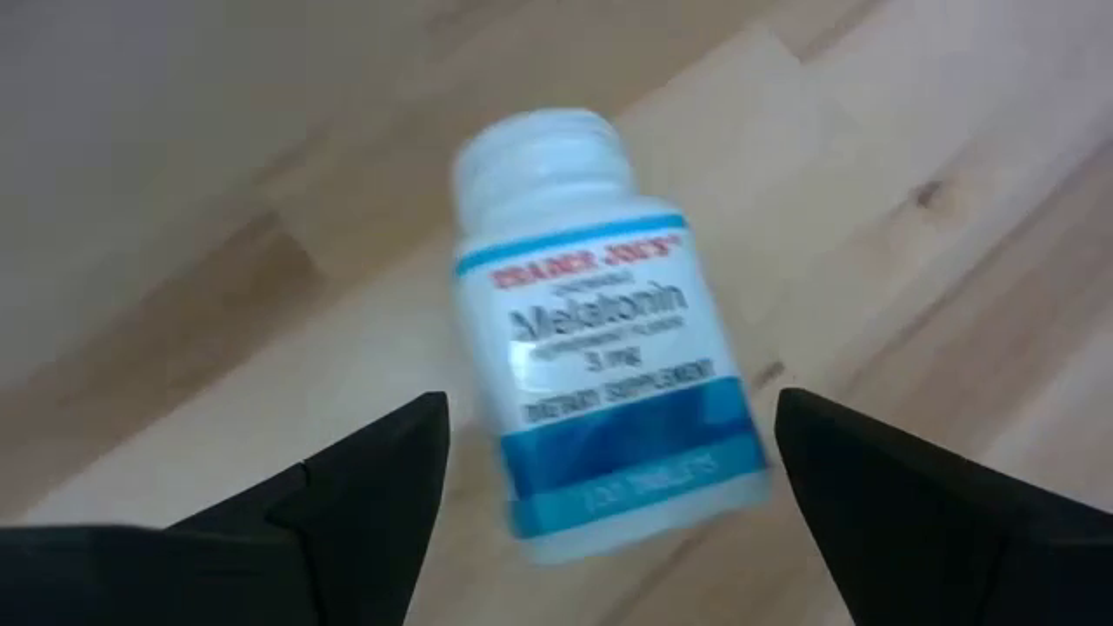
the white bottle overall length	0.08 meters.
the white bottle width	0.05 meters.
